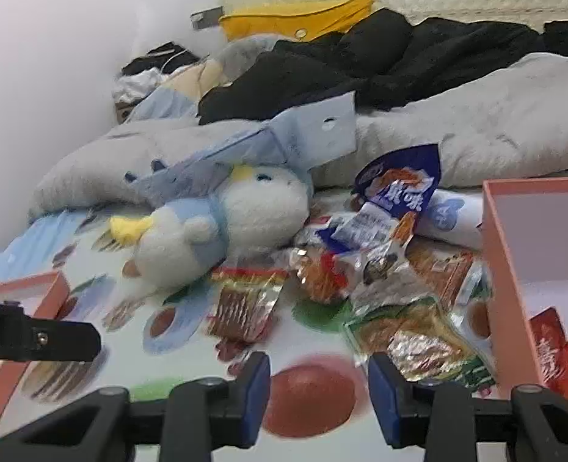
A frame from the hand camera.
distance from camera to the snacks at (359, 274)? 465 millimeters
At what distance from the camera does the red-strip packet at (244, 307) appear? 457 millimeters
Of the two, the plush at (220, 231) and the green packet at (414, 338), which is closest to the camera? the green packet
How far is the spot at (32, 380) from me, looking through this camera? 436 millimeters
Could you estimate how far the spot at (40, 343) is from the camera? 146 millimeters
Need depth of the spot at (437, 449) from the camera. 65 millimeters
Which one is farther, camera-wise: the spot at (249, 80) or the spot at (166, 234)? the spot at (249, 80)
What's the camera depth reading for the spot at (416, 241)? 537 millimeters
